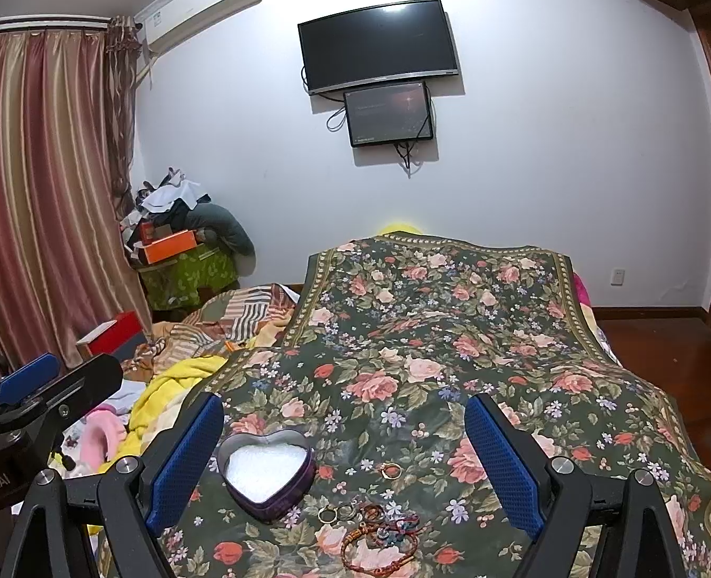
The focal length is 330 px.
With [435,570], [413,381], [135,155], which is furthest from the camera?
[135,155]

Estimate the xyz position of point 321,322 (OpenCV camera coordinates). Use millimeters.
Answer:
(-75, 72, 704)

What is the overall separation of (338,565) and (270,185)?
5.757 ft

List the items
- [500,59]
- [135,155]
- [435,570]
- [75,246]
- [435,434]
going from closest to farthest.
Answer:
[435,570] → [435,434] → [500,59] → [75,246] → [135,155]

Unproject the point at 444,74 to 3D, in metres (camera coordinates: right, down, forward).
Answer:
(0.412, -0.977, 1.206)

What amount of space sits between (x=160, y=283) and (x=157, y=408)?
1.32 metres

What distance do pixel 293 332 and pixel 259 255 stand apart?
4.246ft

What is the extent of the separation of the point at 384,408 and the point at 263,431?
0.15 m

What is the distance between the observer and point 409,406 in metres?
0.35

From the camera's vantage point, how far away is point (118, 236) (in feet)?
5.03

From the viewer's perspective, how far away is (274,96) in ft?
4.88

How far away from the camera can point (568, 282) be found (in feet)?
2.47

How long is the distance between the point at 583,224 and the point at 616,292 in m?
0.47

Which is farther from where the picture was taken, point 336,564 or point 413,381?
point 413,381

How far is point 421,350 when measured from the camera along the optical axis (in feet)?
1.51

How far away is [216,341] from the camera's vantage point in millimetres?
979

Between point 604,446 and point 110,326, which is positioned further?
point 110,326

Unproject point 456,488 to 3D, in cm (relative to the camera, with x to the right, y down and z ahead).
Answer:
(9.9, 18.8, 25.7)

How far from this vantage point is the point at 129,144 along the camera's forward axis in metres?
1.67

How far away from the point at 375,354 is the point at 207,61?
6.613 feet

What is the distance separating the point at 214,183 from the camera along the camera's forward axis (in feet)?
5.77

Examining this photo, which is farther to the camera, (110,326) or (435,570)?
(110,326)

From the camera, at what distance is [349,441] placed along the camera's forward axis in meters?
0.33
